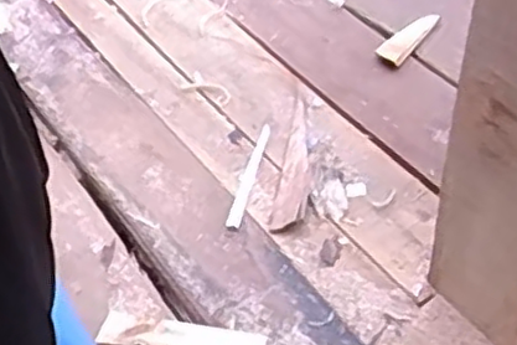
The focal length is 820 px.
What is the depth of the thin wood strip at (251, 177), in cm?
72.1
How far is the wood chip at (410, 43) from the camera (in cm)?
84.5
